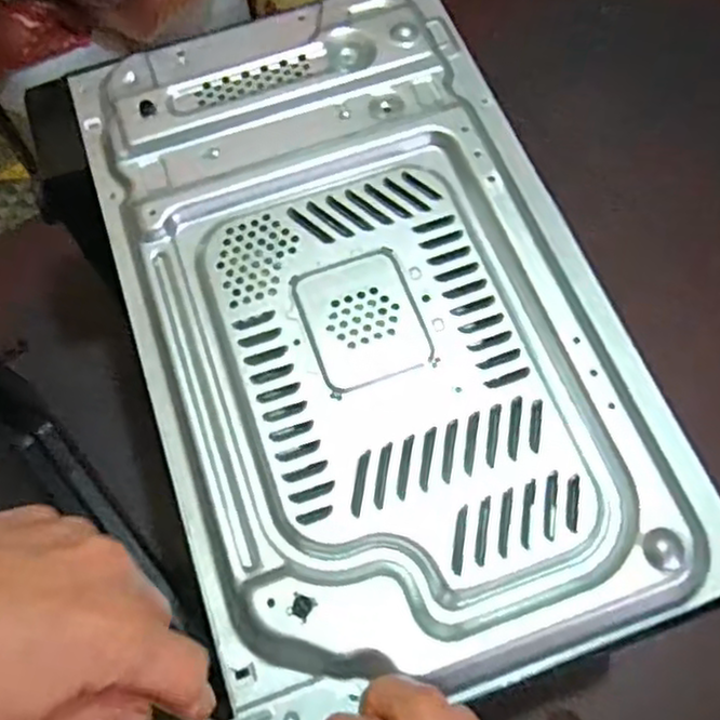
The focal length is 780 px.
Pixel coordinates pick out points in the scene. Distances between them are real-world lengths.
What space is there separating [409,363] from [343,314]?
0.045 m

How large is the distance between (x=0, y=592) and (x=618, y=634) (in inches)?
10.74

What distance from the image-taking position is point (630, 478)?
1.318 ft

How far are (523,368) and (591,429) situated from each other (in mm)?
45

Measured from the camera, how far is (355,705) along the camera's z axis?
0.376m

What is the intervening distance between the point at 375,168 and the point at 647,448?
216mm

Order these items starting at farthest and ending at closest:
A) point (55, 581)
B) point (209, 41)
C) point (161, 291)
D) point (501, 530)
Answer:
1. point (209, 41)
2. point (161, 291)
3. point (501, 530)
4. point (55, 581)

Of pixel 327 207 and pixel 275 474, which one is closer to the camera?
pixel 275 474

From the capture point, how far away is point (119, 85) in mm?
489

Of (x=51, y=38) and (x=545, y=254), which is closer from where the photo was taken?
(x=545, y=254)

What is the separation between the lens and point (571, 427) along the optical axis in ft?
1.354

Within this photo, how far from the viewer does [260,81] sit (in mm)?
491

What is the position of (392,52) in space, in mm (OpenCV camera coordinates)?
(21, -201, 498)

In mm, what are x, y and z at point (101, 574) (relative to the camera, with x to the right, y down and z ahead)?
(-96, 78, 292)

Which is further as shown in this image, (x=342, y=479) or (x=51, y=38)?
(x=51, y=38)

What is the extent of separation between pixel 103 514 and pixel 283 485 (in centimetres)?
25.9

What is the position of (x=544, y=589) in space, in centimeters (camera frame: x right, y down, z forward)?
(8.6, 10.7, 38.8)

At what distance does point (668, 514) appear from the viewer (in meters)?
0.397

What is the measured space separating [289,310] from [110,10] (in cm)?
96.0

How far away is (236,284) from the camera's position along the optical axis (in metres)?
0.437

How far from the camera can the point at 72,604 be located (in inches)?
11.08

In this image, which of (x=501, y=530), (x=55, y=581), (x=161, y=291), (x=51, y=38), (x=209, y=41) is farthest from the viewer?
(x=51, y=38)

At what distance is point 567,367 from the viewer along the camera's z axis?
42.3 cm
